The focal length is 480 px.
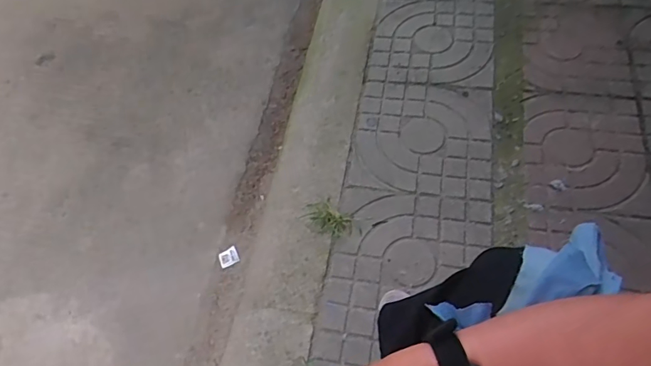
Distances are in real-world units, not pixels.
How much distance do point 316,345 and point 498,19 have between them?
94.5 centimetres

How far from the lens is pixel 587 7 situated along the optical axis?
1.191 meters

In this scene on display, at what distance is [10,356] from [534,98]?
4.032 feet

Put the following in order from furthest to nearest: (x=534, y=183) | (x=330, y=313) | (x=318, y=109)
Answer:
(x=318, y=109) → (x=534, y=183) → (x=330, y=313)

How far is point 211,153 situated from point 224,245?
0.241 metres

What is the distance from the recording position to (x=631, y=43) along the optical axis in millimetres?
1174

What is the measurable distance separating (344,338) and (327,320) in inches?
1.71

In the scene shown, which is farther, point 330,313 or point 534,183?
point 534,183

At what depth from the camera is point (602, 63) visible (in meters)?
1.148

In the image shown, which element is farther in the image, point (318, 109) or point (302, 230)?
point (318, 109)

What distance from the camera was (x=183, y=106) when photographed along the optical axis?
1243mm

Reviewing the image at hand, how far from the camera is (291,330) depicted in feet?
2.837

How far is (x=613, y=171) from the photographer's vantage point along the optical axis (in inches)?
39.22

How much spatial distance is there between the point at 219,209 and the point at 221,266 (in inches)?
5.27

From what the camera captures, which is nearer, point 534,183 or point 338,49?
point 534,183

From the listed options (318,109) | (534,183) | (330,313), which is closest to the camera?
(330,313)

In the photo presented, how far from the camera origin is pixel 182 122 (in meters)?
1.214

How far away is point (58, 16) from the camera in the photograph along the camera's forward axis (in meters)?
1.484

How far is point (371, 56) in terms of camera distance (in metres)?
1.212

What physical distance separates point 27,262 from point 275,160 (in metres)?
0.576

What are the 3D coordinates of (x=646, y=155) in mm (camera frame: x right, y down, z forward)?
(676, -57, 1007)

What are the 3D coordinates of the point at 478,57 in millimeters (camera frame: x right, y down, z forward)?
(376, -308, 1179)

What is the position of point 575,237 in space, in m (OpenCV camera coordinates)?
(0.227, 0.050, 0.435)
